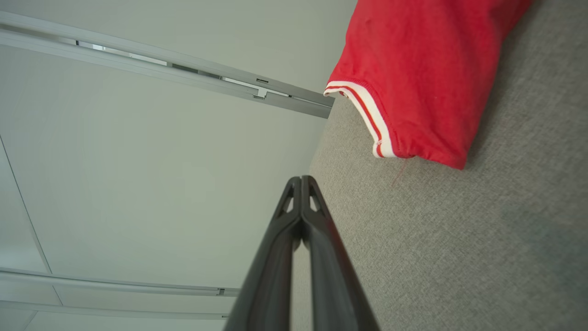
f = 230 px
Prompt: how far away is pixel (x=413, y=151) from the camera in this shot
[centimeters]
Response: Maybe 14.8 cm.

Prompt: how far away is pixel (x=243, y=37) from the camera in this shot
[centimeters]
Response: Maybe 44.4 cm.

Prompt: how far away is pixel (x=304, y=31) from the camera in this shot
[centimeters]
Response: Maybe 45.4 cm.

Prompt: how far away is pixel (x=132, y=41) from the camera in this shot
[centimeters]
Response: Maybe 41.2 cm.

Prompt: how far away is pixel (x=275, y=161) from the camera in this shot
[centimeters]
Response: Maybe 59.2 cm.

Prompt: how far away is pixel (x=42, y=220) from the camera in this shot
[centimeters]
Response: Maybe 55.2 cm.

